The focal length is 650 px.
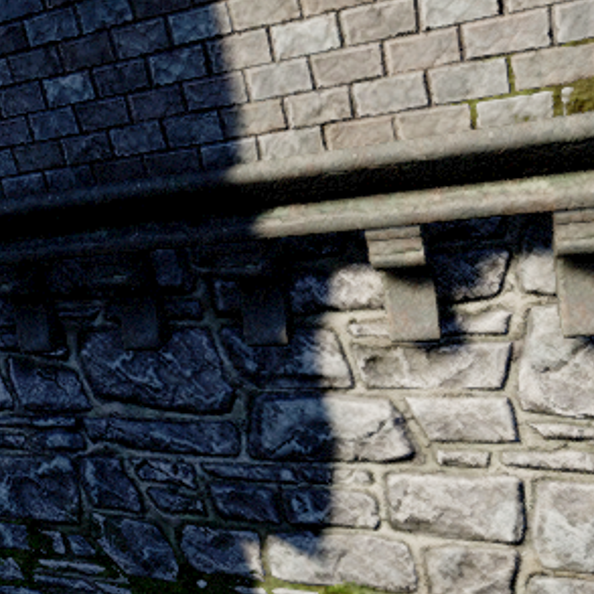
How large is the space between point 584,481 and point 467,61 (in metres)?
2.94

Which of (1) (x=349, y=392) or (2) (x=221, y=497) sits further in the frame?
(2) (x=221, y=497)

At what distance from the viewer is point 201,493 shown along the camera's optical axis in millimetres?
5616

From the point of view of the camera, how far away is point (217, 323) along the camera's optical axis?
4821 mm

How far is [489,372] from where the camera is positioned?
14.5 ft

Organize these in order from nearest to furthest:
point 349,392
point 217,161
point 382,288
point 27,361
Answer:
point 217,161
point 382,288
point 349,392
point 27,361

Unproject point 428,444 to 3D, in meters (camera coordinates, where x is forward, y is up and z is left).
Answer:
(4.80, -1.00, -0.90)

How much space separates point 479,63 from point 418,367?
2133 mm

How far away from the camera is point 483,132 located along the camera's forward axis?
3.24 m

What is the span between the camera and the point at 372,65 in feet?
10.7

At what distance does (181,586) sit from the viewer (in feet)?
20.3

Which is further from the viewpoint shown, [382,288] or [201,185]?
[382,288]

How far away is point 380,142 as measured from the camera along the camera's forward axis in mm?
3431

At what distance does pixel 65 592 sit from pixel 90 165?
4819 mm

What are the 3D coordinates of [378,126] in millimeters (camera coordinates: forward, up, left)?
(3396, 913, -418)

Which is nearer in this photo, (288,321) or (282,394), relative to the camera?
(288,321)

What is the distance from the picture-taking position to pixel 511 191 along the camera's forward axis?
347 centimetres

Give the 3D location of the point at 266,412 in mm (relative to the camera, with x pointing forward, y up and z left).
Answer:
(5059, -849, 254)

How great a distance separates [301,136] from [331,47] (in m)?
0.50

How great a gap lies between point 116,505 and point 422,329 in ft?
11.3

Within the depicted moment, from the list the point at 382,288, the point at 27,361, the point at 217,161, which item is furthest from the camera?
the point at 27,361

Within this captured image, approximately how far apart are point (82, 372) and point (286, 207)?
2.58m

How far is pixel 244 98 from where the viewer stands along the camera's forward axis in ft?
11.5
